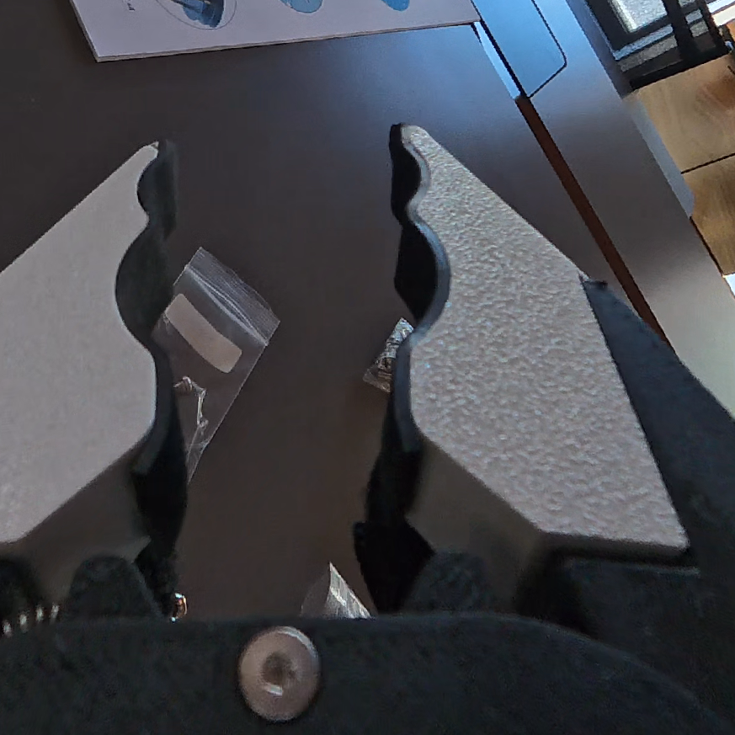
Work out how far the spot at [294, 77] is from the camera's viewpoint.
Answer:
27.3 centimeters
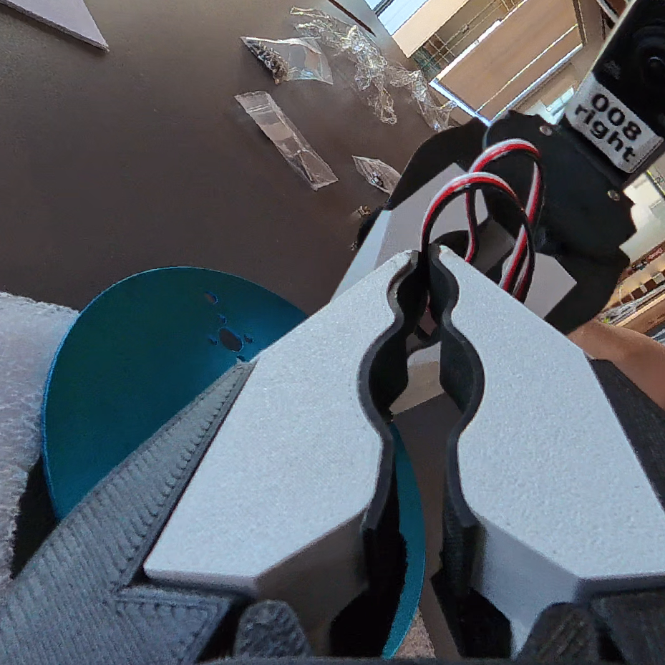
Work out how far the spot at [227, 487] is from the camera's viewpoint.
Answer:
7.9 centimeters
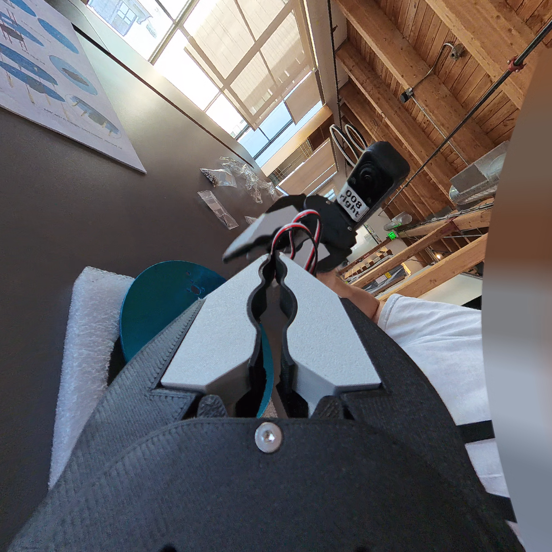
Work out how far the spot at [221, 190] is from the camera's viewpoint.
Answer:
40.4 centimeters
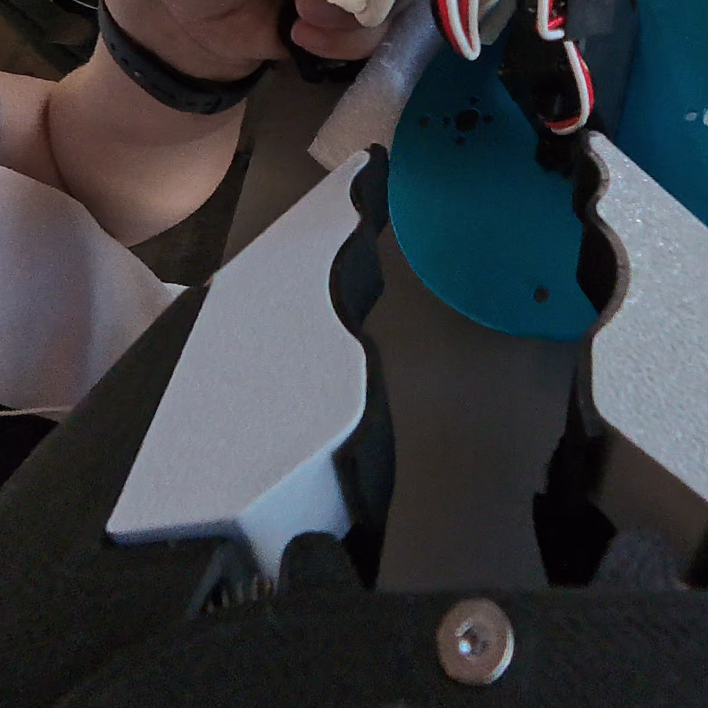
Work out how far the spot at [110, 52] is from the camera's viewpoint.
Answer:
26.3 centimeters
